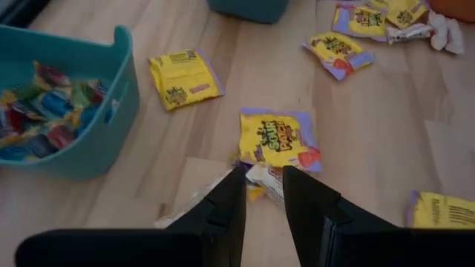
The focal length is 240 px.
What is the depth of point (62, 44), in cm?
24.7
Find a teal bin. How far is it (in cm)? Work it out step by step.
Location: (263, 11)
Edge pixels: (219, 11), (283, 11)
Span in the image = 283 - 219 = 64 px
True span ~ 9.3 cm
Distance = focal length * true span / span in the image = 240 * 9.3 / 64 = 34.9 cm
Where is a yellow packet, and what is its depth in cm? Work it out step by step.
Location: (185, 78)
Edge pixels: (155, 85), (212, 69)
Span in the image = sqrt((212 - 155)**2 + (85 - 69)**2) = 59 px
True span ~ 7.2 cm
Distance = focal length * true span / span in the image = 240 * 7.2 / 59 = 29.3 cm
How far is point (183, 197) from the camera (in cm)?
22.9
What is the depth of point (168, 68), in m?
0.283
